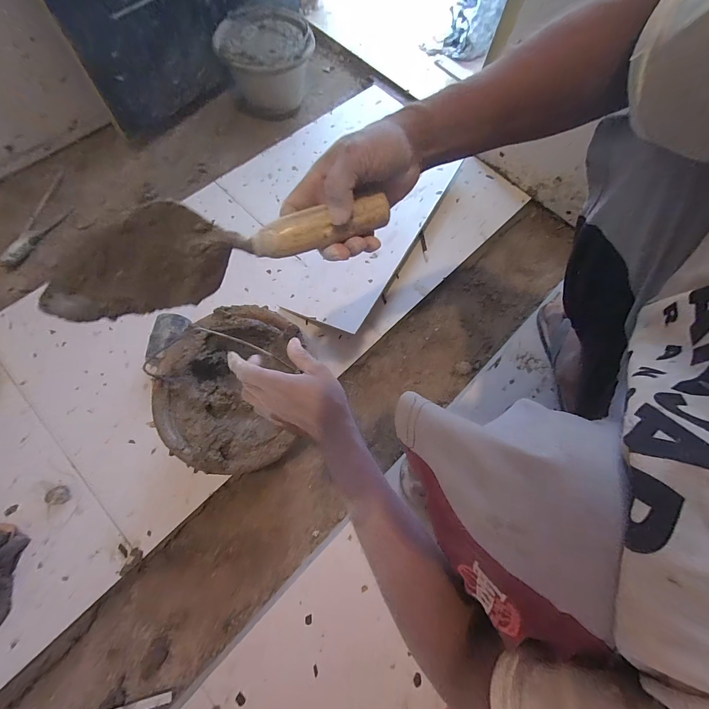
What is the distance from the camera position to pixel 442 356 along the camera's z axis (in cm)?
77.1

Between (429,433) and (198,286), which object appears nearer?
(429,433)

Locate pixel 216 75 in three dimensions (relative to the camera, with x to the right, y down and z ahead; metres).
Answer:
(-0.410, -0.832, 0.978)

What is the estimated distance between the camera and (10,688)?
491 millimetres

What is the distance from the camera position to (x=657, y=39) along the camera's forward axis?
0.23 metres

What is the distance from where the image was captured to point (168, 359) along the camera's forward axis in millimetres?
508

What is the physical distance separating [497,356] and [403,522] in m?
0.46

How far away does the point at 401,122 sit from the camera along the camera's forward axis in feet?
0.90

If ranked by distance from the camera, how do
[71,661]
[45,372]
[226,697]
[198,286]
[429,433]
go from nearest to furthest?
[429,433] → [198,286] → [226,697] → [71,661] → [45,372]

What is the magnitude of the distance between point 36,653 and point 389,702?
546 millimetres

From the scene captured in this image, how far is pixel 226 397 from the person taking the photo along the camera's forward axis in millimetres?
516

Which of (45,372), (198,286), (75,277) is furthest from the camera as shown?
(45,372)

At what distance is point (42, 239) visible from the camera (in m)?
0.79

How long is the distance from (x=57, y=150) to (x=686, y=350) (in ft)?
4.41

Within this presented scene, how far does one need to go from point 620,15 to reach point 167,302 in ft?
1.46

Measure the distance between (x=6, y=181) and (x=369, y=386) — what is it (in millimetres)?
1052

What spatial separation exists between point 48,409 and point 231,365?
20.51 inches

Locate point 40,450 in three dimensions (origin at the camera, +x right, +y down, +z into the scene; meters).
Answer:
(-0.577, 0.176, 0.602)

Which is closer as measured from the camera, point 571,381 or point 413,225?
point 571,381

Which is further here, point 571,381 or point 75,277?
point 571,381

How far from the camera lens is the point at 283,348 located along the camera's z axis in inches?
21.82

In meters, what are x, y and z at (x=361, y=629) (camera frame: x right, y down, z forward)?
(0.011, 0.426, 0.507)

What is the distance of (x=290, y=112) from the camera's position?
1018mm
